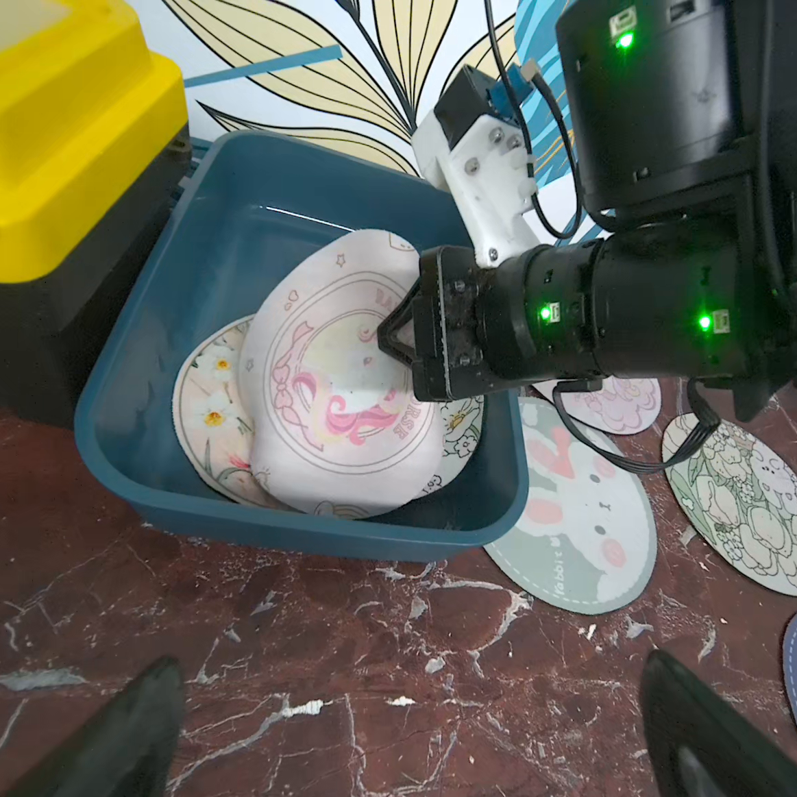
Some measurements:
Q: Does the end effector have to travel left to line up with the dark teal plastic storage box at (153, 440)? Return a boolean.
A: True
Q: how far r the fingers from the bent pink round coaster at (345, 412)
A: Looks like 217 mm.
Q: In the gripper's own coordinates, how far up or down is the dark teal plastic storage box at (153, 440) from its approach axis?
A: Go 61 mm down.
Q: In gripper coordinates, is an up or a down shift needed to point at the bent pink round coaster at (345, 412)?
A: Shift down.
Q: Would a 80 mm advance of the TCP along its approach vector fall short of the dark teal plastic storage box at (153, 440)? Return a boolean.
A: True
